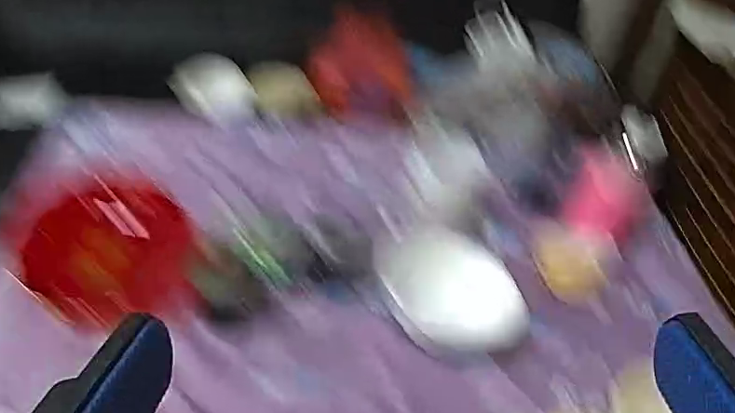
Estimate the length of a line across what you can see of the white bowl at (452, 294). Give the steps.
True span ≈ 14.5 cm
Opposite edges: (422, 229), (481, 352)
Span in pixels = sqrt((481 - 422)^2 + (352 - 229)^2) = 136 px
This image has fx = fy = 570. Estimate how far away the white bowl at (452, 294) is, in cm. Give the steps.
Depth = focal length * true span / span in pixels = 570 * 14.5 / 136 = 60.8 cm
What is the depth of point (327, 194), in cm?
70.8
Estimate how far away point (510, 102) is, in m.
1.343
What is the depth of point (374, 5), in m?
1.547
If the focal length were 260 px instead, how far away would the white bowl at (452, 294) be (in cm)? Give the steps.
Depth = focal length * true span / span in pixels = 260 * 14.5 / 136 = 27.7 cm
